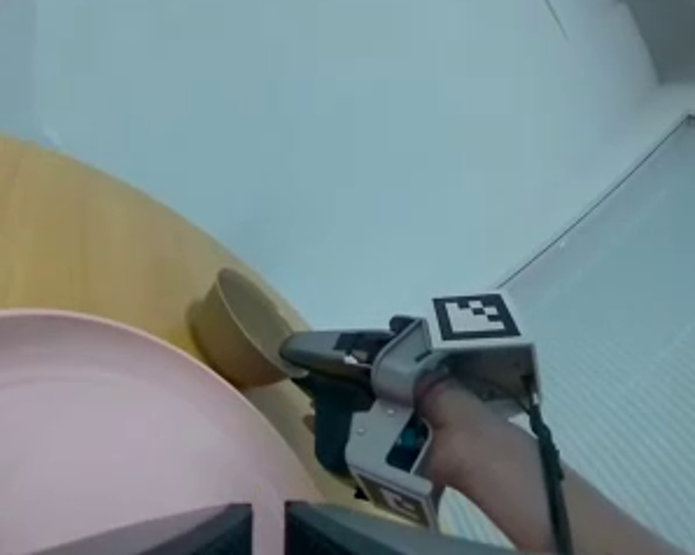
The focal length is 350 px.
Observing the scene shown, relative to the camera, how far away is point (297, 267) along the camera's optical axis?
126.9 centimetres

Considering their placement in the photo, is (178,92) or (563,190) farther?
(563,190)

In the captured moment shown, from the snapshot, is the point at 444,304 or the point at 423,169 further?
the point at 423,169

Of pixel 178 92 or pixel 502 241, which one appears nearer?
pixel 178 92

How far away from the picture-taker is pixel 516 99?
1.286 m

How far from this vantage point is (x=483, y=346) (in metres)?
0.228

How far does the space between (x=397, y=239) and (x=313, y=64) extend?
66.1 centimetres

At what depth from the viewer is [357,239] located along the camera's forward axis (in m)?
1.297

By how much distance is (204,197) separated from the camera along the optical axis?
110.0cm

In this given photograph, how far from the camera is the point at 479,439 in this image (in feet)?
0.705

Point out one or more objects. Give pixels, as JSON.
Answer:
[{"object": "bowl", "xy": [243, 325]}]

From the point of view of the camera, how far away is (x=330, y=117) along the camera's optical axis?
113.7cm

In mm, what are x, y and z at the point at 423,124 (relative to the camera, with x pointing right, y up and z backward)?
(273, 531, -1226)

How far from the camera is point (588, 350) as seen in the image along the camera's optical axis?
0.870 m

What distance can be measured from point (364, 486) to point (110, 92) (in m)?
1.259

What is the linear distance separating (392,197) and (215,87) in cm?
69.4

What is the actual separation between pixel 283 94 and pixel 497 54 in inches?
31.62

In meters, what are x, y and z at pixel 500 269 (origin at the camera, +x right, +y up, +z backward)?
(0.586, 0.040, -1.358)
